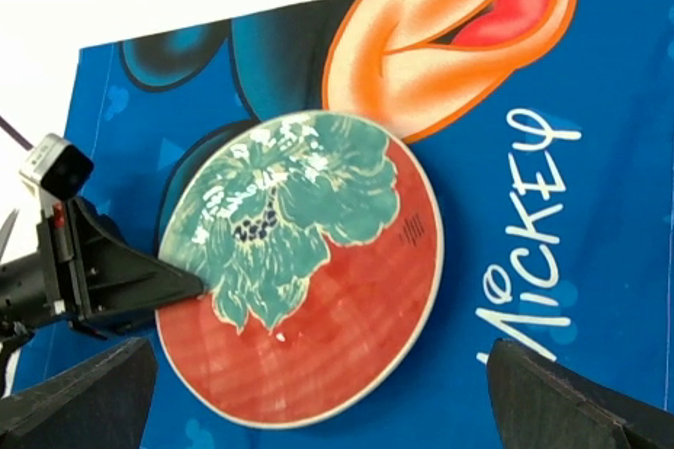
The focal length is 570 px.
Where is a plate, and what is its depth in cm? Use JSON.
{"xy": [323, 266], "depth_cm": 39.0}
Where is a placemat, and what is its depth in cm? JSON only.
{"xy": [613, 286], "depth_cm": 31.3}
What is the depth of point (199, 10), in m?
0.516
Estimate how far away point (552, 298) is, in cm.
32.6
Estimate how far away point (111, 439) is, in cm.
12.0
